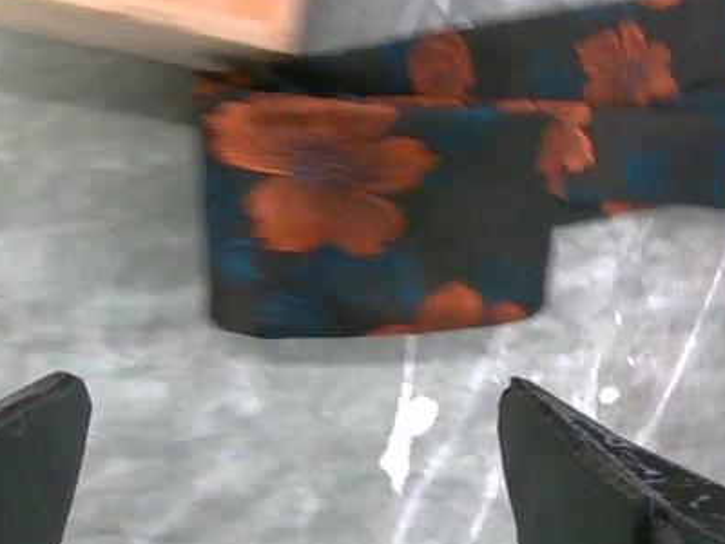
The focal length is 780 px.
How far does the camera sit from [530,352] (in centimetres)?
27.7

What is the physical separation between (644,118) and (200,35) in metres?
0.162

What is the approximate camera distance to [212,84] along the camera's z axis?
8.44 inches

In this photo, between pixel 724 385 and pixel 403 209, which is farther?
pixel 724 385

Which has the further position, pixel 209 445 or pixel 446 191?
pixel 209 445

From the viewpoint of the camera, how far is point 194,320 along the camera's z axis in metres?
0.229

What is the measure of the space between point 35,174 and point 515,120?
126mm

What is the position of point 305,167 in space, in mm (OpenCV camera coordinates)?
(-13, -24, 181)

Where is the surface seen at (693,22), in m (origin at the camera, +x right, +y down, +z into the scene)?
(0.113, -0.086, 0.277)

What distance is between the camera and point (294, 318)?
19.3 cm

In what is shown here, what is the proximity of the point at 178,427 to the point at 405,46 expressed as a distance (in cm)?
13.2

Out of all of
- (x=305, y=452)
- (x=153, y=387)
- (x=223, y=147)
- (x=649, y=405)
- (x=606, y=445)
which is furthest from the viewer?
(x=649, y=405)

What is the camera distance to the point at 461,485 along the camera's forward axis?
0.273 m

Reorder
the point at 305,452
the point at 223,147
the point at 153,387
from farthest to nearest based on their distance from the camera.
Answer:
the point at 305,452, the point at 153,387, the point at 223,147

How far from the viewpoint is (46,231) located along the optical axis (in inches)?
8.24

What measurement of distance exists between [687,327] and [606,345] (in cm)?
3.8

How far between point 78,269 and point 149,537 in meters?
0.085

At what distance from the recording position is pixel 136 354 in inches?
8.79

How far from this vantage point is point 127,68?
0.695 feet

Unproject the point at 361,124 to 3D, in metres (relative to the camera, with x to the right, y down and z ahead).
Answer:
(-0.001, -0.033, 0.178)

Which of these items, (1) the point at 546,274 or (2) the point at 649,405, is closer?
(1) the point at 546,274

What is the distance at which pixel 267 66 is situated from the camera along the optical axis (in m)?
0.213

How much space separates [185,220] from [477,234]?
0.084 m
